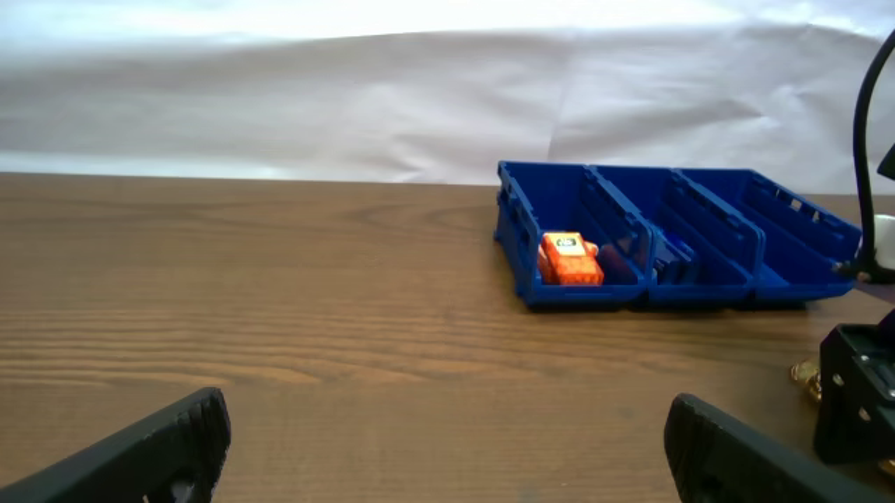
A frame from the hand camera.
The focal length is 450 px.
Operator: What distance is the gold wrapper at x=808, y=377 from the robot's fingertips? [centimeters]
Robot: 37.7 cm in a straight line.
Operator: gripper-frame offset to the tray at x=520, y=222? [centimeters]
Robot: The hand-frame displacement from the fingertips to the tray at x=520, y=222 is 5.5 cm right, 8.5 cm down and 31.3 cm forward.
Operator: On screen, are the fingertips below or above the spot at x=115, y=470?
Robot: The fingertips appear above the spot at x=115, y=470 in the shot.
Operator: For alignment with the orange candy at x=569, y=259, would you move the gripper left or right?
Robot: For the orange candy at x=569, y=259, it's right.
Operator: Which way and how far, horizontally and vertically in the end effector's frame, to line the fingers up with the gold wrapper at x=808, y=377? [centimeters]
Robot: It's 26.8 cm right and 16.2 cm down in the gripper's frame.
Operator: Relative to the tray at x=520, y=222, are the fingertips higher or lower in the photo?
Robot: The fingertips are lower in the photo.
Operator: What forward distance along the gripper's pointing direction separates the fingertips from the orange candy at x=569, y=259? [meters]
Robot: 0.284 m from the fingertips.
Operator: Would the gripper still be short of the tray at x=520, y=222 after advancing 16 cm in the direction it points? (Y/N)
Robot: Y
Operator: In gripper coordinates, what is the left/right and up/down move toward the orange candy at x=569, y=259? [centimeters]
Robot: To line the gripper up with the orange candy at x=569, y=259 in its own frame, it should move 9.6 cm right and 10.6 cm down.
